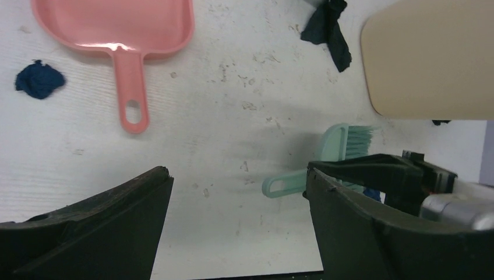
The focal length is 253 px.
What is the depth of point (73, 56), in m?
0.246
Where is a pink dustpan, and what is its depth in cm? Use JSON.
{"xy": [113, 23], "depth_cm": 25.9}
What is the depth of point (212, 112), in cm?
30.9
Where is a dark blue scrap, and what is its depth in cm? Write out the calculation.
Pixel: (39, 79)
Opposite edges: (25, 93), (54, 68)
Apparent size = √((54 - 25)² + (93 - 68)²) = 38 px
Actual size ≈ 3.3 cm
Depth = focal length · actual size / apparent size = 253 · 3.3 / 38 = 22.0 cm
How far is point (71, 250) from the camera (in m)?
0.066
